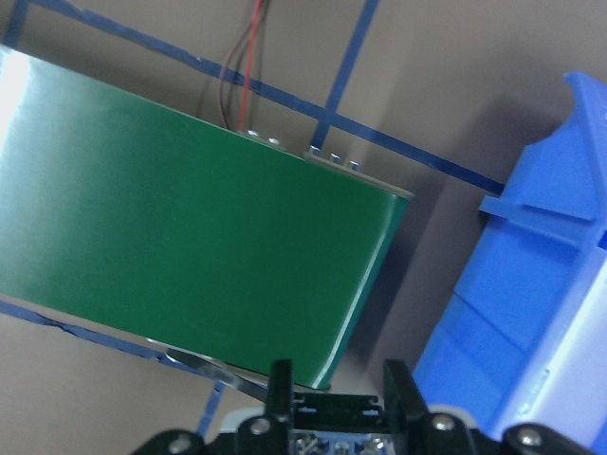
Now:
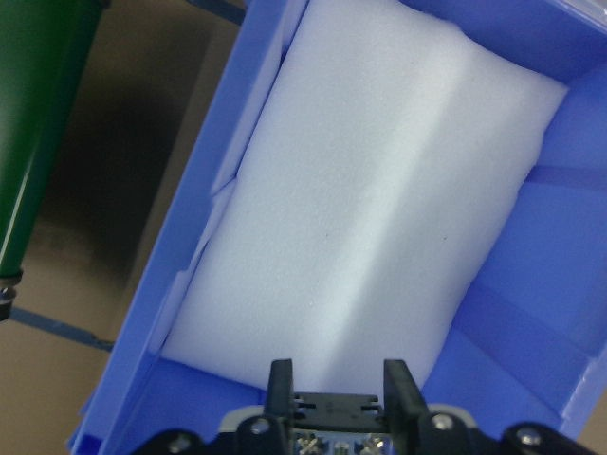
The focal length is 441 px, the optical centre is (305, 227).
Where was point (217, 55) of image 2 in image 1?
[447, 203]
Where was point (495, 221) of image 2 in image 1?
out of view
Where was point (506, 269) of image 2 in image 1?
out of view
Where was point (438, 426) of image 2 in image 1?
on the gripper
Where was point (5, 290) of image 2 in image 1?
hidden
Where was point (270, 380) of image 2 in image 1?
on the gripper
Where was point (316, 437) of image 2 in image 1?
moved
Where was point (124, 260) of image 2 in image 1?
[368, 355]
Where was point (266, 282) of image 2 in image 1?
hidden
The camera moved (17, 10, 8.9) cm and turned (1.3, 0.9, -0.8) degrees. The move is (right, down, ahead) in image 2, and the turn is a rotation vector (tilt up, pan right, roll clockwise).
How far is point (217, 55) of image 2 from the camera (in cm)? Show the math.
Same point in image 1: (447, 203)
Lens distortion: small
With the camera's turn undone = (447, 203) rotated by (-1.3, -0.9, 0.8) degrees = (440, 215)
Disparity in x = 440 - 217 = 223 px
Pixels from centre = 440 - 305 = 135 px
Depth = (focal length · move right - pixels from centre · move ahead) / disparity = (441 · 17 - 135 · 8.9) / 223 = (7497 - 1201.5) / 223 = 6295.5 / 223 = 28.2 cm
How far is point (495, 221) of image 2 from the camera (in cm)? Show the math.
Same point in image 1: out of view, so can't triangulate
Estimated depth ≈ 29.0 cm
